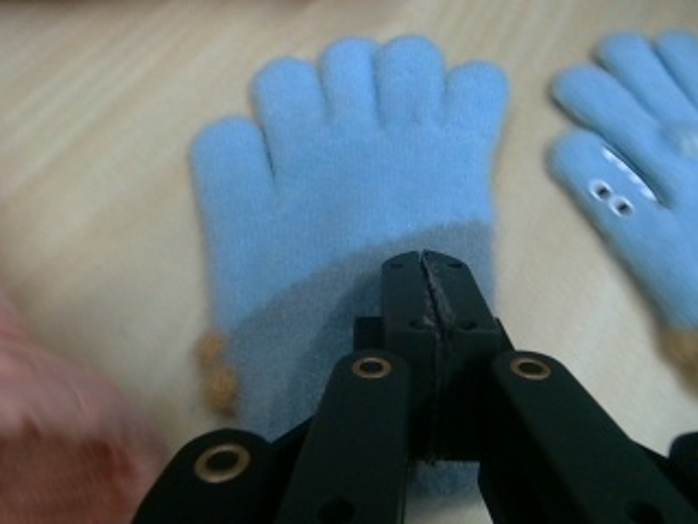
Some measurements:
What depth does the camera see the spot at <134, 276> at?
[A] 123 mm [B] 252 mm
[A]
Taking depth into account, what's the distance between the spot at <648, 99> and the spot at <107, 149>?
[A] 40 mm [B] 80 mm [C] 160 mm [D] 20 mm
[C]
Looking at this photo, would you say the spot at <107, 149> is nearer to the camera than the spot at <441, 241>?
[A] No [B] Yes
[A]
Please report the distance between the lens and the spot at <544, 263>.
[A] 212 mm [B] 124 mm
[B]
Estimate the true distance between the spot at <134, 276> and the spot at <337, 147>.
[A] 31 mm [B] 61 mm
[B]
